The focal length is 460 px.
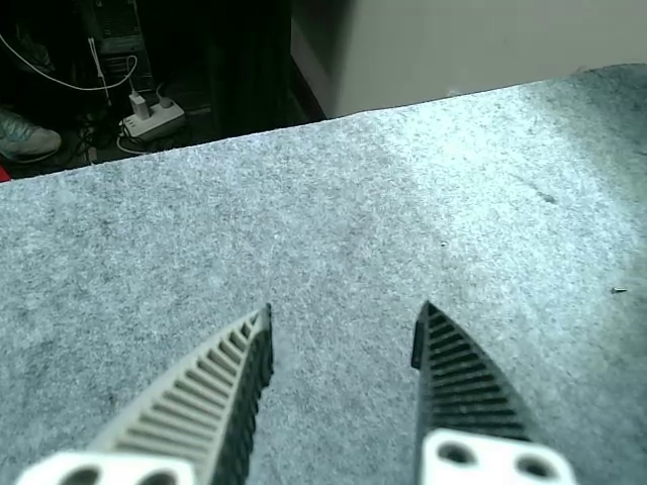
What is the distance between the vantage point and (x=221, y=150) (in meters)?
0.295

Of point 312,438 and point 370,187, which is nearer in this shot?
point 312,438

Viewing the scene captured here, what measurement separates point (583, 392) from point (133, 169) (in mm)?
279

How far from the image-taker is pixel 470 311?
0.259 meters

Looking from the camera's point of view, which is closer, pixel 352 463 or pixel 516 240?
pixel 352 463

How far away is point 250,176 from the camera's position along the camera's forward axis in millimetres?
285

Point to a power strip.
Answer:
[153, 111]

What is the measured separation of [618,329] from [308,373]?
181 millimetres

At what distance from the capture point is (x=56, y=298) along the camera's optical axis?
0.756ft

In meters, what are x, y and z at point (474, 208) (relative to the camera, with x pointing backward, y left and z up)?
(-0.299, -0.103, 0.021)

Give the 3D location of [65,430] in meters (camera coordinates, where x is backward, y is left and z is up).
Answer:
(-0.203, 0.109, -0.083)

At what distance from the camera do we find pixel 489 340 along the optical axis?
0.252 meters

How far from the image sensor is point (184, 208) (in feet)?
0.864

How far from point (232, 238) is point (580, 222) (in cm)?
22.5

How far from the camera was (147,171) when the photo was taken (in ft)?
0.901

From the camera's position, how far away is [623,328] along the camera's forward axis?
0.265m

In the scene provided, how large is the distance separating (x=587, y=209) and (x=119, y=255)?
29.4cm
